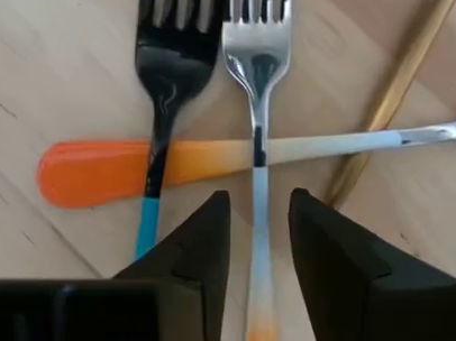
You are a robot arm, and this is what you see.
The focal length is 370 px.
Input: With a tolerance of 0.94 cm, is the gripper pointed at the orange-handled fork @ (322, 150)?
Output: no
Input: how much to move the arm left or right and up or down so it lines up with the silver fork @ (257, 61)
Output: left: 0.2 cm / up: 3.9 cm
Input: Give the two-axis move, ignoring depth, that centers the gripper on the dark fork @ (172, 49).
Output: left: 2.8 cm / up: 4.3 cm
Input: i need the depth for the dark fork @ (172, 49)
Output: about 11.3 cm
